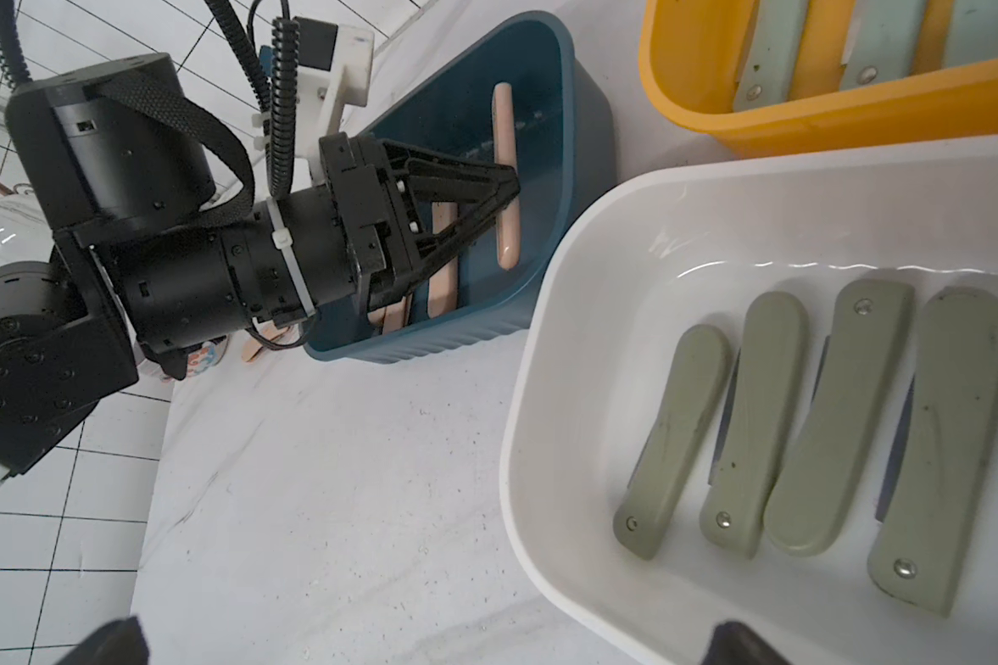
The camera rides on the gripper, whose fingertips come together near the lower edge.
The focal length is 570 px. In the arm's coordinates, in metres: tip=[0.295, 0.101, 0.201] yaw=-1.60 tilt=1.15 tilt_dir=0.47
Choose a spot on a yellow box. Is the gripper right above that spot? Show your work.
Yellow box: at (955, 83)
Going straight down, the gripper lands at: (794, 646)
Error right in the picture ~ 0.097 m
Error up in the picture ~ 0.135 m
Picture right, in the arm's axes = (cos(yaw), sin(yaw)) = (cos(-1.60), sin(-1.60)) = (-0.029, -1.000)
Picture up, in the arm's axes = (-sin(yaw), cos(yaw)) = (1.000, -0.029)
Move = error right * picture right + error up * picture up = 0.097 * (-0.029, -1.000) + 0.135 * (1.000, -0.029) = (0.132, -0.101) m
Target = tip + move = (0.295, 0.101) + (0.132, -0.101) = (0.427, 0.000) m
Length of the move = sqrt(0.132**2 + (-0.101)**2) = 0.166 m
Lined up (within 0.02 m)? 0.166 >= 0.02, so no
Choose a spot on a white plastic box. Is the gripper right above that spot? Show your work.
White plastic box: at (549, 382)
Going straight down, the gripper lands at: (794, 646)
Error right in the picture ~ -0.060 m
Error up in the picture ~ 0.098 m
Picture right, in the arm's axes = (cos(yaw), sin(yaw)) = (cos(-1.60), sin(-1.60)) = (-0.029, -1.000)
Picture up, in the arm's axes = (-sin(yaw), cos(yaw)) = (1.000, -0.029)
Move = error right * picture right + error up * picture up = -0.060 * (-0.029, -1.000) + 0.098 * (1.000, -0.029) = (0.100, 0.057) m
Target = tip + move = (0.295, 0.101) + (0.100, 0.057) = (0.395, 0.158) m
Length of the move = sqrt(0.100**2 + 0.057**2) = 0.115 m
Lined up (within 0.02 m)? 0.115 >= 0.02, so no
